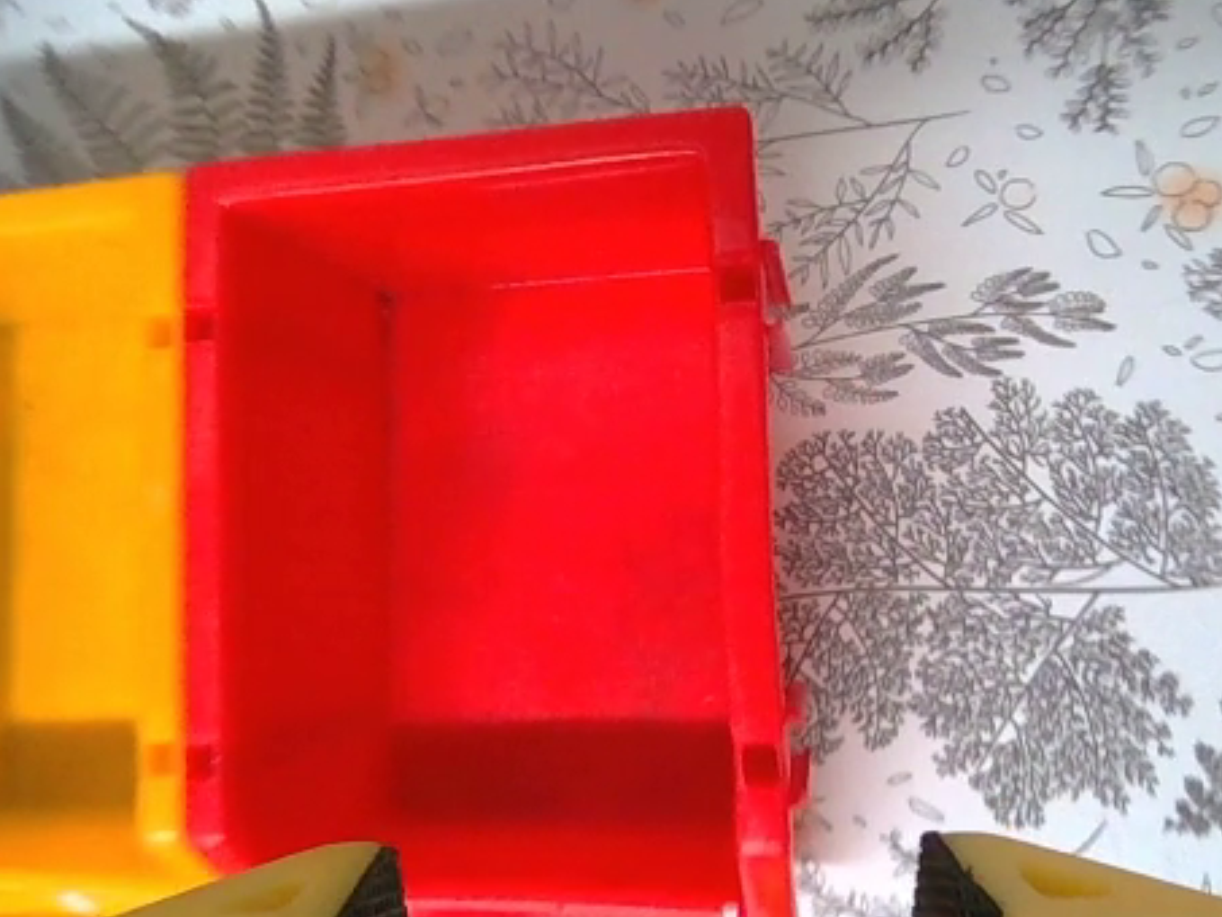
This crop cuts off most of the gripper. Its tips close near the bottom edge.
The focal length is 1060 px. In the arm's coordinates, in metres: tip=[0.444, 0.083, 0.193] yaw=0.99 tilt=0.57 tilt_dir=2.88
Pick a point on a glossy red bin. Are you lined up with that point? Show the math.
Glossy red bin: at (481, 605)
Where the gripper would land: (763, 734)
Offset right in the image ≈ -0.081 m
Offset up in the image ≈ 0.023 m
Image right, in the arm's axes = (cos(yaw), sin(yaw)) = (cos(0.99), sin(0.99)) = (0.549, 0.836)
Image up, in the arm's axes = (-sin(yaw), cos(yaw)) = (-0.836, 0.549)
Move = offset right × image right + offset up × image up = -0.081 × (0.549, 0.836) + 0.023 × (-0.836, 0.549) = (-0.064, -0.055) m
New position = tip + move = (0.444, 0.083) + (-0.064, -0.055) = (0.380, 0.028) m
Distance to move = √((-0.064)² + (-0.055)²) = 0.084 m
Lined up (within 0.02 m)? 0.084 ≥ 0.02, so no
